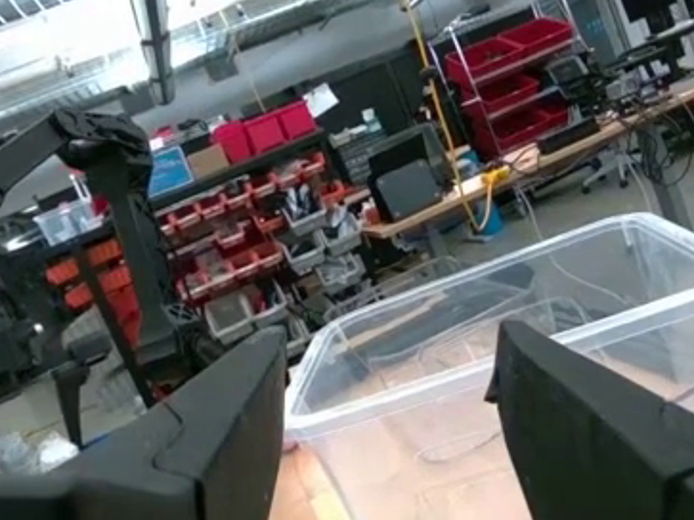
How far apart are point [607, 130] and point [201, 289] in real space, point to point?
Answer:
178.0 cm
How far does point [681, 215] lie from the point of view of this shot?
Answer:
300.1 cm
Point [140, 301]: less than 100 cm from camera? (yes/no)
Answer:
yes
